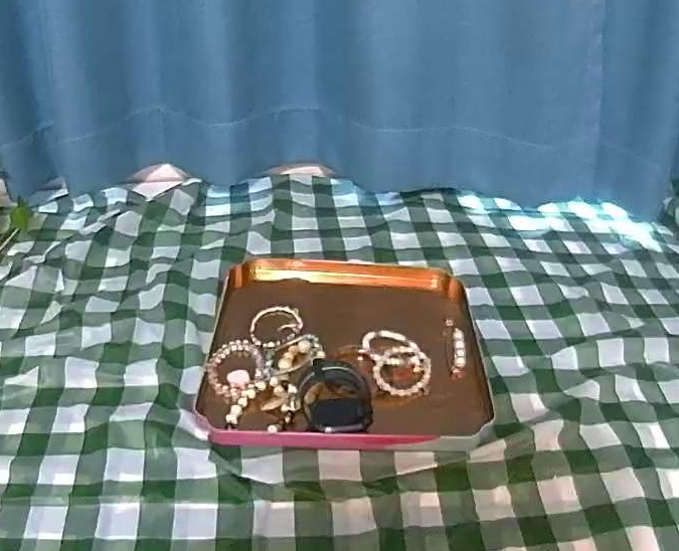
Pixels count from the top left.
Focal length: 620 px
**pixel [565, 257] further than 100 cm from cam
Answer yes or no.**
No.

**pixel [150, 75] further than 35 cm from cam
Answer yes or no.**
Yes.

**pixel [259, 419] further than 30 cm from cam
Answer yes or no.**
Yes.

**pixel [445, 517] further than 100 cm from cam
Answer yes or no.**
No.

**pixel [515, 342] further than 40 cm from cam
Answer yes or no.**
Yes.

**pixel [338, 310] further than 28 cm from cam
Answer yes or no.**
Yes.

